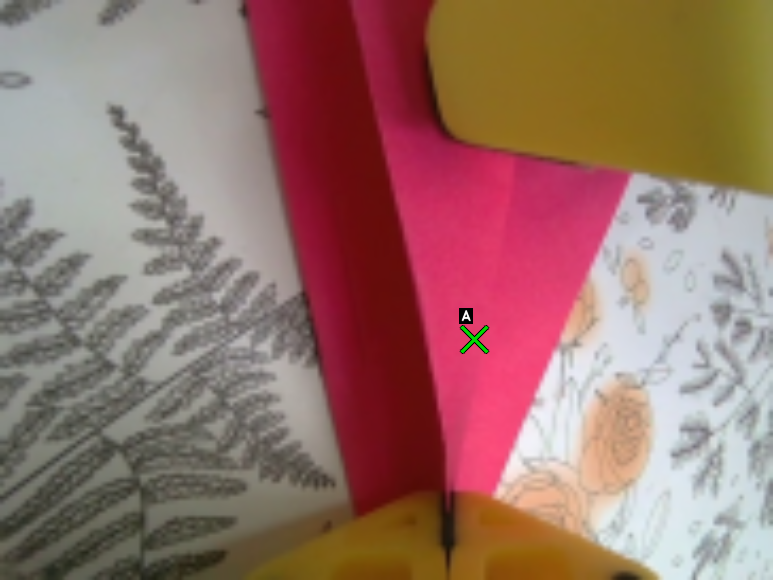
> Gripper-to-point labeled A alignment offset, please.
right: 5 millimeters and up: 29 millimeters
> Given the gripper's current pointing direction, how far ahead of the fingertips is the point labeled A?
13 millimeters
